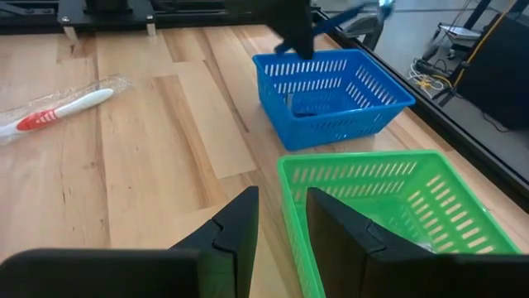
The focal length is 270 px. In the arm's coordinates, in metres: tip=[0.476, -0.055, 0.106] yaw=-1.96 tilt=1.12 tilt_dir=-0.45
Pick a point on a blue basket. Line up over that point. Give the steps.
Blue basket: pixel (333, 89)
Going straight down, the gripper lands at: (256, 287)
Error right in the image ≈ 0.099 m
Error up in the image ≈ 0.251 m
Image right, in the arm's axes = (cos(yaw), sin(yaw)) = (cos(-1.96), sin(-1.96)) = (-0.379, -0.925)
Image up, in the arm's axes = (-sin(yaw), cos(yaw)) = (0.925, -0.379)
Move = error right · image right + error up · image up = 0.099 · (-0.379, -0.925) + 0.251 · (0.925, -0.379) = (0.195, -0.187) m
Target = tip + move = (0.476, -0.055) + (0.195, -0.187) = (0.671, -0.242) m
Distance to move = √(0.195² + (-0.187)²) = 0.270 m
Lined up already (within 0.02 m)? 0.270 ≥ 0.02, so no
